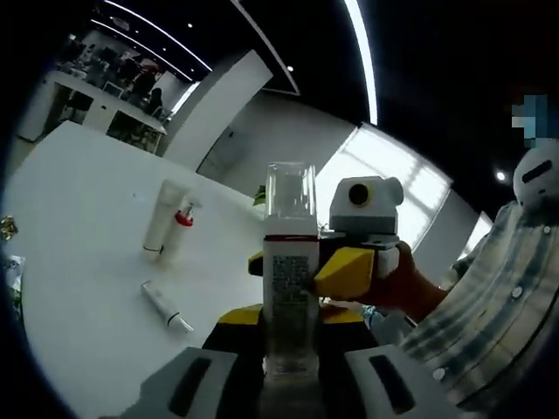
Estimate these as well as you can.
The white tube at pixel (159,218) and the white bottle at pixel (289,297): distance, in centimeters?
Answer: Approx. 30.8 centimeters
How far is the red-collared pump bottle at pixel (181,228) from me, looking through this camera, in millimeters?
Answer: Approx. 318 millimeters
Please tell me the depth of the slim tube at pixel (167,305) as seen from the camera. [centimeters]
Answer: Approx. 23.7 centimeters
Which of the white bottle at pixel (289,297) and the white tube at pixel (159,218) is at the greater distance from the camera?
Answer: The white tube
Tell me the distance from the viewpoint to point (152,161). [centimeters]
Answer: Approx. 74.7 centimeters
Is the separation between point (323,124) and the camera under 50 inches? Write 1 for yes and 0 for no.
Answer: 0
